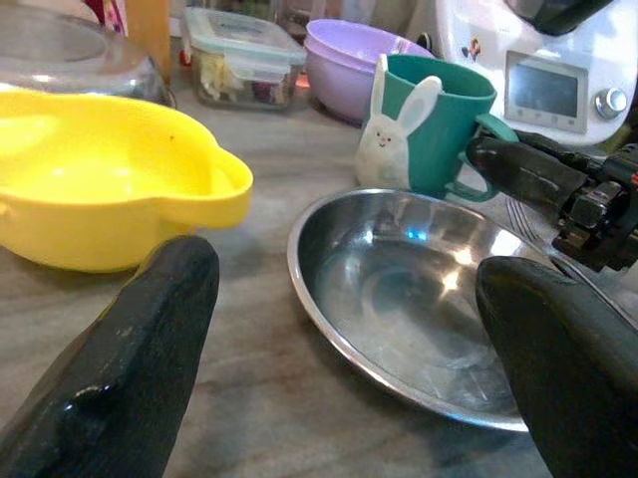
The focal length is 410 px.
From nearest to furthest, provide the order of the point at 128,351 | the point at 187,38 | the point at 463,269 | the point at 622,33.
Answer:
the point at 128,351, the point at 463,269, the point at 187,38, the point at 622,33

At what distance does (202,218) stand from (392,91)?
0.14m

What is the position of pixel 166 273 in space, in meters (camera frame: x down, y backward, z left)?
(0.007, -0.077, 0.030)

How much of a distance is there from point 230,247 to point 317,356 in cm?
8.2

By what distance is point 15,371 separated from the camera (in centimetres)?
15.0

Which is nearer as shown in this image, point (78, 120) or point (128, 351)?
point (128, 351)

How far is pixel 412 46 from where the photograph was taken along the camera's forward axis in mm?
467

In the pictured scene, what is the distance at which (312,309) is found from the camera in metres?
0.17

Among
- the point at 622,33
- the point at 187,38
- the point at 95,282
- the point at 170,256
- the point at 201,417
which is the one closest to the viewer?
the point at 170,256

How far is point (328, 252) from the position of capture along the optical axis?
0.737 feet

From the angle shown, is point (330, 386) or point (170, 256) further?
point (330, 386)

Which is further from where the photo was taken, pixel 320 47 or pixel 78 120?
pixel 320 47

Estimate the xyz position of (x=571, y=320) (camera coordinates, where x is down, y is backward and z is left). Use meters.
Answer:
(0.014, -0.070, -0.043)

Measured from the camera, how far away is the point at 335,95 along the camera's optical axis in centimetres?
40.8

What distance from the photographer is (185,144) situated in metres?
0.22

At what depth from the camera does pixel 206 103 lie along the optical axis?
0.39m

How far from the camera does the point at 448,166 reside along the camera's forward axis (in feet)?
0.85

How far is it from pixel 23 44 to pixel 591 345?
325mm

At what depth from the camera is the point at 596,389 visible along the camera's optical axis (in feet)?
0.20

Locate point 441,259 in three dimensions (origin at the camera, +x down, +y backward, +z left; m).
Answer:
(0.014, -0.254, -0.074)

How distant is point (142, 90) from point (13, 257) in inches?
5.43

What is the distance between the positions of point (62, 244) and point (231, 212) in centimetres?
6.7

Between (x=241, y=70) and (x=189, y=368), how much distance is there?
0.34m
